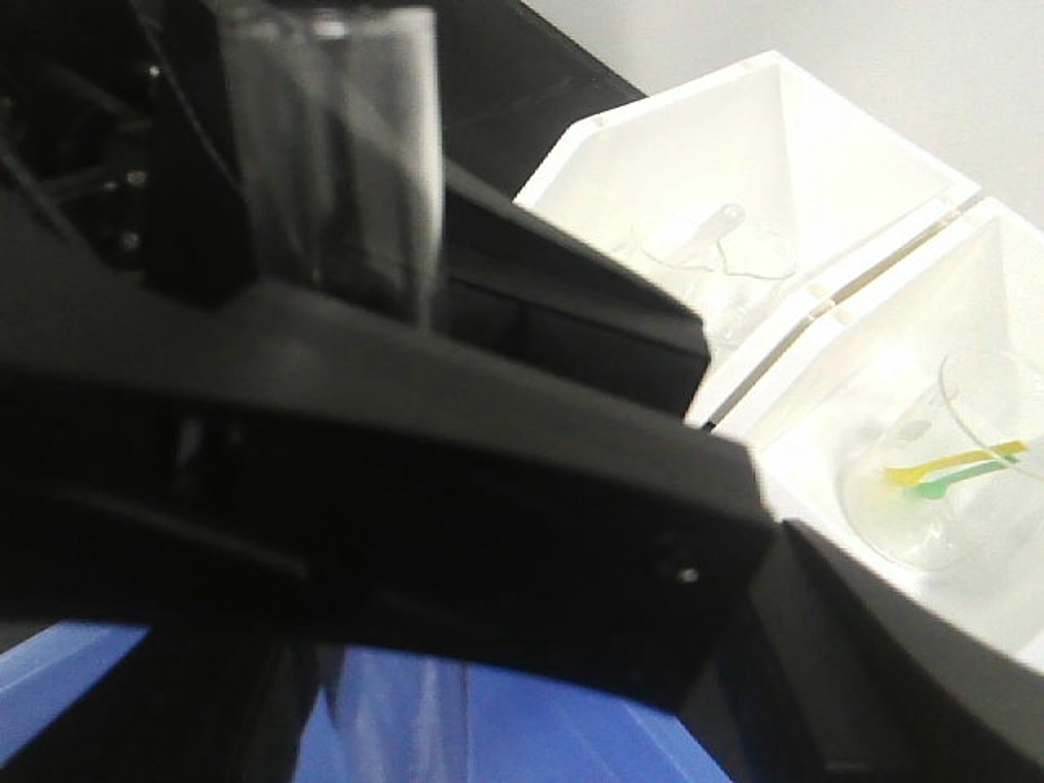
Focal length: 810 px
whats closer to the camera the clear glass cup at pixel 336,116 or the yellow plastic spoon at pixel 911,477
clear glass cup
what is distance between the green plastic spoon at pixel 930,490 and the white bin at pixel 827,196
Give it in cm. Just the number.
21.3
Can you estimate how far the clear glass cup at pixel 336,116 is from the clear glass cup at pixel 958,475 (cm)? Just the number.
38.4
